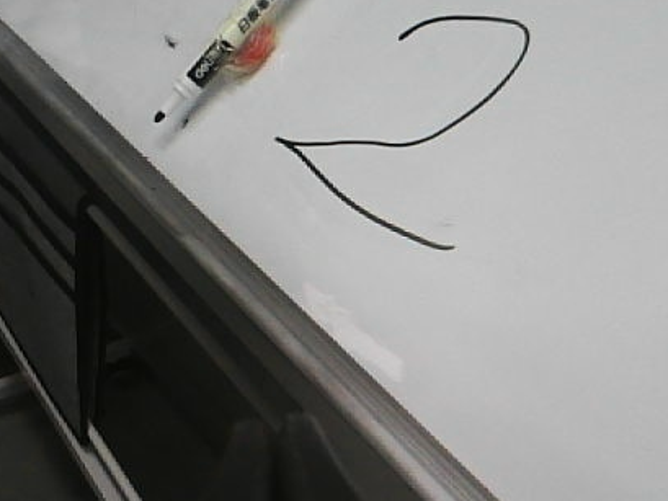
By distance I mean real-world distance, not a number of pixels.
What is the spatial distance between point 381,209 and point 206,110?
0.445 feet

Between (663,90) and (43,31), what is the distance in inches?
16.27

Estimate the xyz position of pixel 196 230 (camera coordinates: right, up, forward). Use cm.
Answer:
(-7.0, 1.0, 40.3)

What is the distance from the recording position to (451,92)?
36.2 cm

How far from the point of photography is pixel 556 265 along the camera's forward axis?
1.014 ft

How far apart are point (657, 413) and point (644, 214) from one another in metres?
0.072

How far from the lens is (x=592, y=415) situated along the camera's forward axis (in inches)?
11.14

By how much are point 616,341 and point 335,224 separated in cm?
13.3

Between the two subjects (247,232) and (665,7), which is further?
(247,232)

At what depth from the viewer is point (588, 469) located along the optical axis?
27.7 centimetres

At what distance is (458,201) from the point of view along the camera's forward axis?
340mm

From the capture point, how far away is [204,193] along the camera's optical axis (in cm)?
41.5

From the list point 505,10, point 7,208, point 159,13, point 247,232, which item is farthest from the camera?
point 7,208

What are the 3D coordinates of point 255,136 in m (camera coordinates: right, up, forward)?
(-0.041, 0.059, 0.413)

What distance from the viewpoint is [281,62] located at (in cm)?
42.3

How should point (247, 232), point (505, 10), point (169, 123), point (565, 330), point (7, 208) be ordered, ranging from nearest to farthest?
point (565, 330), point (505, 10), point (247, 232), point (169, 123), point (7, 208)

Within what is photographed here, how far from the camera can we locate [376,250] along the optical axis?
0.351 metres

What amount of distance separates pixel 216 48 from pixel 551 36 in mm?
168

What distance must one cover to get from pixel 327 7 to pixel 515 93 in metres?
0.125

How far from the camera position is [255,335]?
14.48 inches

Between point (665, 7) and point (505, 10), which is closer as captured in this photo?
point (665, 7)

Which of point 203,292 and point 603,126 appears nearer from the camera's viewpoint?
point 603,126

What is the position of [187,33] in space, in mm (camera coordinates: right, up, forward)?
(-87, 128, 469)
